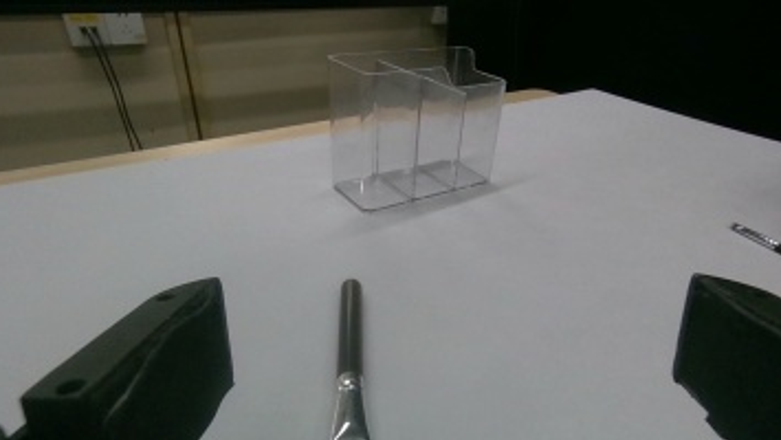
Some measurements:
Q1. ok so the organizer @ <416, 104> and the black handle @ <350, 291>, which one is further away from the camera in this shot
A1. The organizer.

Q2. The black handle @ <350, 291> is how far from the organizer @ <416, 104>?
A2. Around 14.9 centimeters, point to point.

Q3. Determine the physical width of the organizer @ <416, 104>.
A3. Approximately 13.4 centimeters.

